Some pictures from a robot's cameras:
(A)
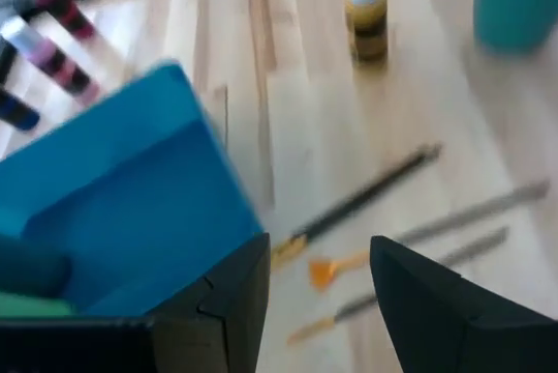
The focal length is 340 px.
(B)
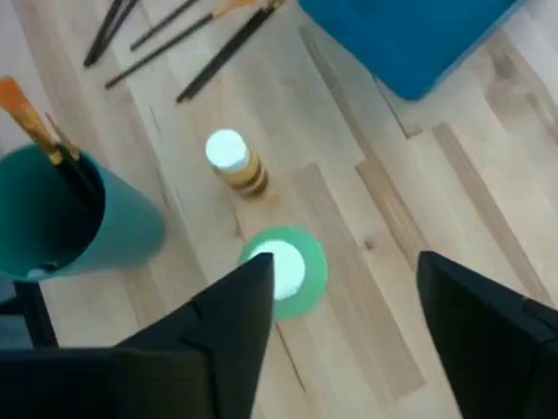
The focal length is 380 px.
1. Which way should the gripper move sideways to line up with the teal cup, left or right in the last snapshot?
Left.
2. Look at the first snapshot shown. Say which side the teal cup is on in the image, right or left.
Right.
